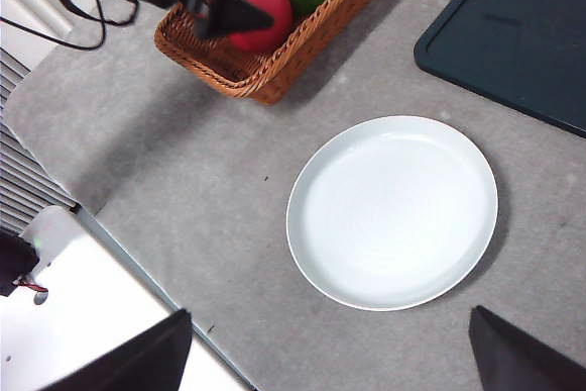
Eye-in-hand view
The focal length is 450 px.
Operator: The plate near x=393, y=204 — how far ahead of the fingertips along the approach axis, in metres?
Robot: 0.278
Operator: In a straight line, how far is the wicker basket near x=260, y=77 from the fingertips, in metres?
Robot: 0.367
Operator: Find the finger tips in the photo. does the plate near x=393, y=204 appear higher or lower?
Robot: Higher
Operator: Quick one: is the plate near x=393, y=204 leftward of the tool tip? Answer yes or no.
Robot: No
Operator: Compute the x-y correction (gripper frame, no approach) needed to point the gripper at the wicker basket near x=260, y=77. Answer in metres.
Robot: 0.069 to the left, 0.034 up
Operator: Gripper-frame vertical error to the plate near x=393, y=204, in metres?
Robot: 0.068 down
